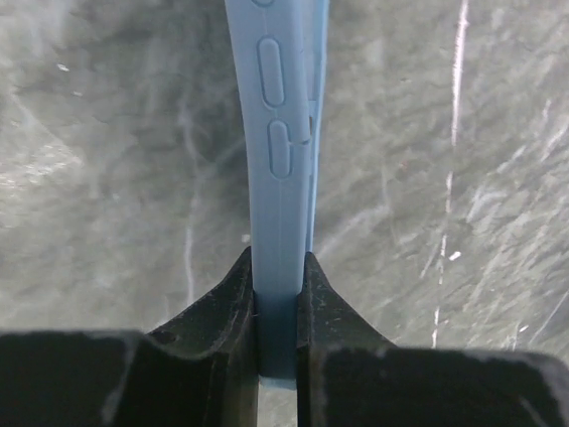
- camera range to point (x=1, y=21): 11.2 centimeters.
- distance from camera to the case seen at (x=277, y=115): 7.4 centimeters.
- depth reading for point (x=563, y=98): 20.0 centimeters.
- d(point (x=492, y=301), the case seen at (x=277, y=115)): 26.6 centimeters.
